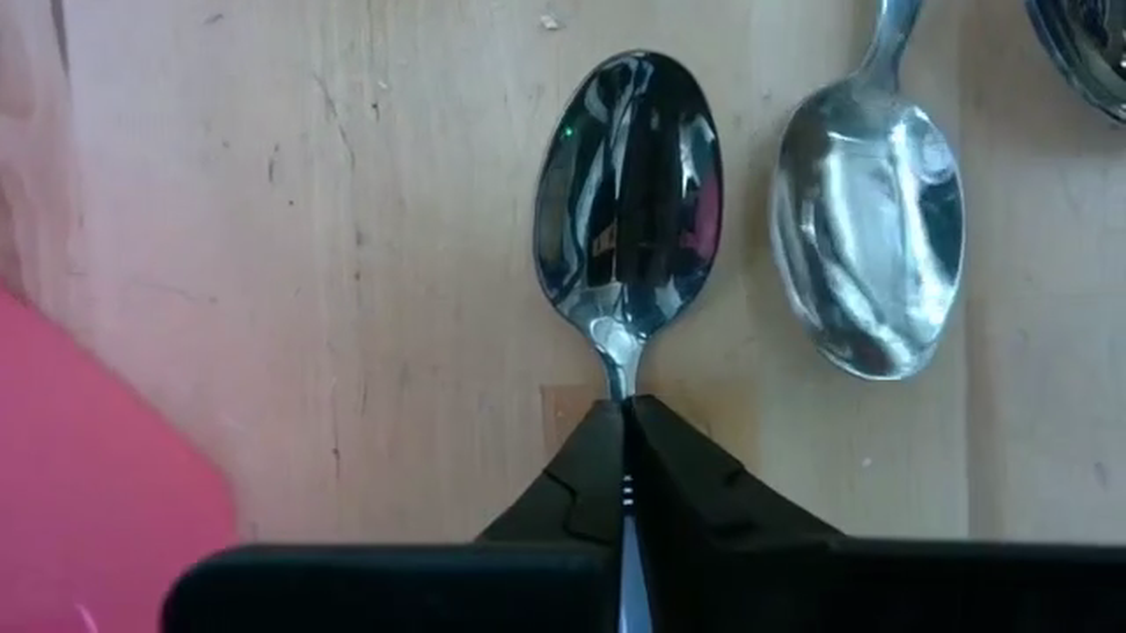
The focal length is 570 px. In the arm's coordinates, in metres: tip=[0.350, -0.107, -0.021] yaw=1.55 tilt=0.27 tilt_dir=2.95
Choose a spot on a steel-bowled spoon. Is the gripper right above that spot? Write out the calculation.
Steel-bowled spoon: at (866, 196)
Where the gripper would land: (620, 420)
Gap right in the image ~ 0.034 m
Gap up in the image ~ 0.040 m
Image right, in the arm's axes = (cos(yaw), sin(yaw)) = (cos(1.55), sin(1.55)) = (0.021, 1.000)
Image up, in the arm's axes = (-sin(yaw), cos(yaw)) = (-1.000, 0.021)
Move = gap right * image right + gap up * image up = 0.034 * (0.021, 1.000) + 0.040 * (-1.000, 0.021) = (-0.039, 0.035) m
Target = tip + move = (0.350, -0.107) + (-0.039, 0.035) = (0.311, -0.072) m
Length of the move = sqrt((-0.039)**2 + 0.035**2) = 0.052 m
Lined up (within 0.02 m)? 0.052 >= 0.02, so no
